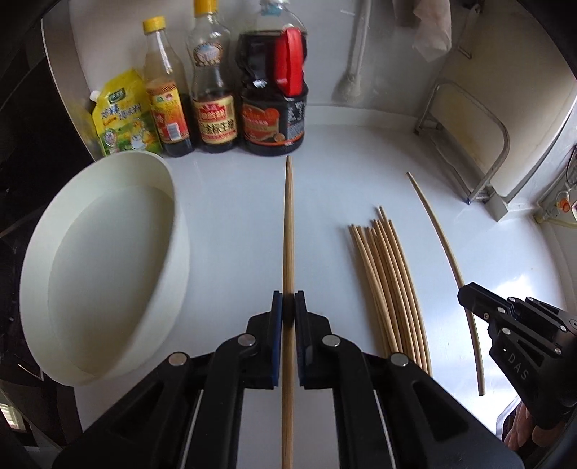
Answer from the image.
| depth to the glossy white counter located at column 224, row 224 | 26cm. |
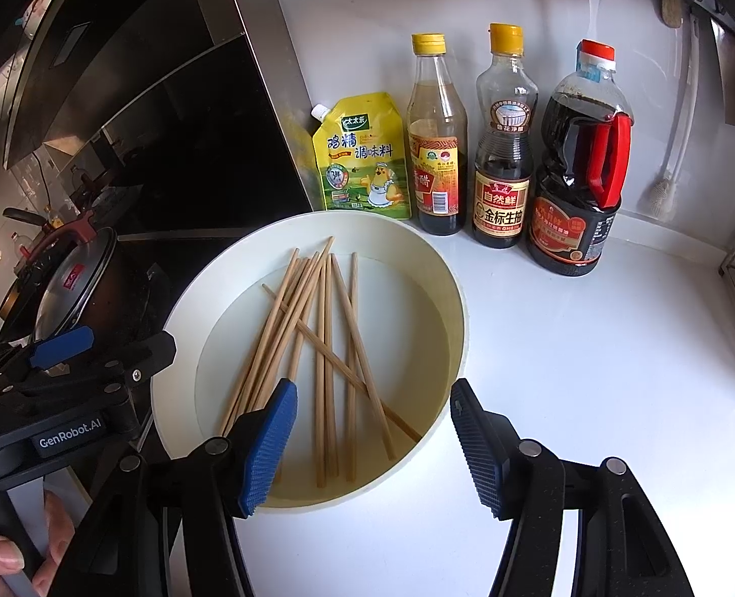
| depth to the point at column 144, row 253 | 55cm. |
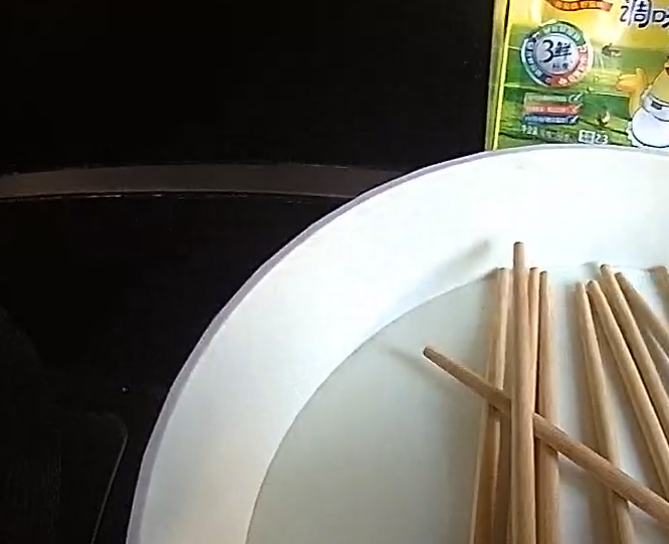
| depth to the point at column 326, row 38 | 28cm. |
